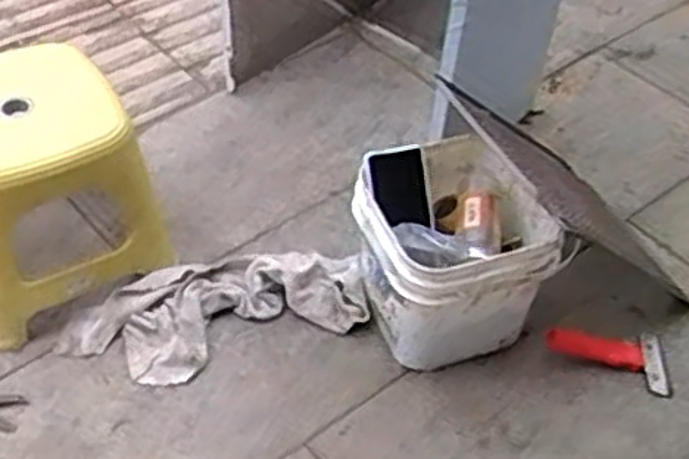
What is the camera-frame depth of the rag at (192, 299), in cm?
116.9
